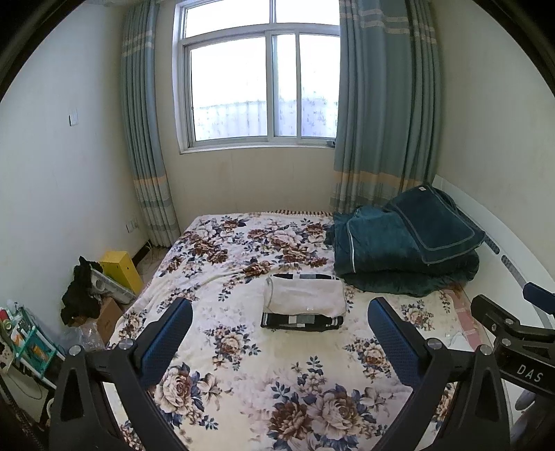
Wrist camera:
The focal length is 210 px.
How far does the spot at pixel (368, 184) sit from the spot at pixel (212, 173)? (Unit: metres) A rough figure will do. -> 1.3 m
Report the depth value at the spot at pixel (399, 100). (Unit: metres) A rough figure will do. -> 1.2 m
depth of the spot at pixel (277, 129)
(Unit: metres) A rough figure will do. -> 1.6 m
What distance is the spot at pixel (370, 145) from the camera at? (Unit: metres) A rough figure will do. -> 1.4 m
